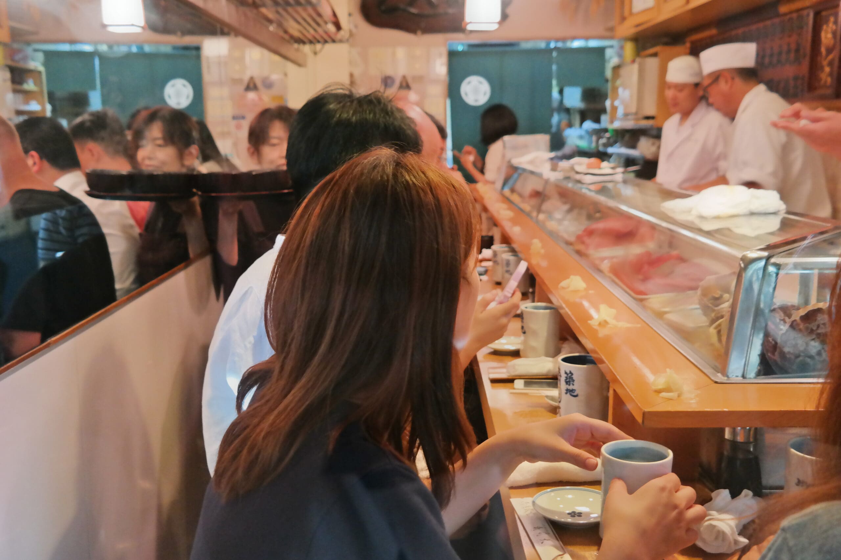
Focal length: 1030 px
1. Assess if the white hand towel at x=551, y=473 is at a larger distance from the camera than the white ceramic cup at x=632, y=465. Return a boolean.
True
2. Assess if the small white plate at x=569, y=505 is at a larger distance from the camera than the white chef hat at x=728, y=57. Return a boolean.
False
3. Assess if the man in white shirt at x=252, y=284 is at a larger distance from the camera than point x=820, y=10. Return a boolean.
False
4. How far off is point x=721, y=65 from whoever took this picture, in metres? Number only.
3.538
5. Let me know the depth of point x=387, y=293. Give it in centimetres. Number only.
113.9
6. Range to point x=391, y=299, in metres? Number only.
1.140
